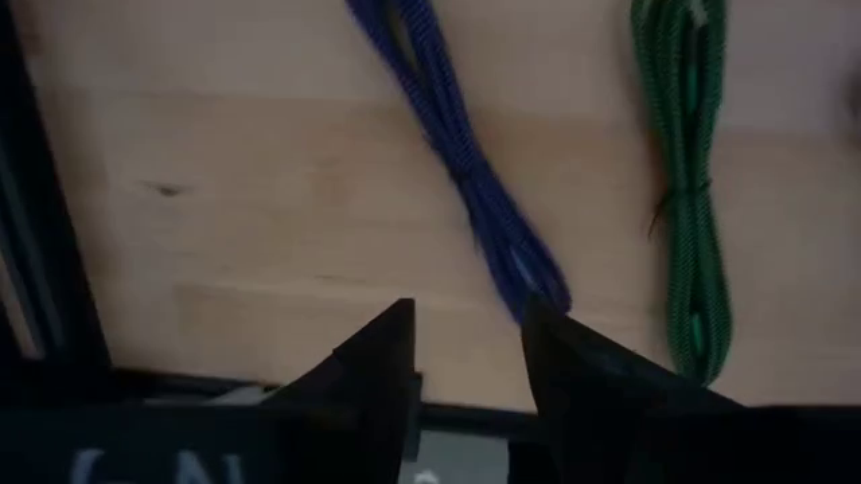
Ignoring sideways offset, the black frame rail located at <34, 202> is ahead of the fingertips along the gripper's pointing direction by 11.3 cm.
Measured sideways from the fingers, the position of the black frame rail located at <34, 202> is 21.1 cm left.
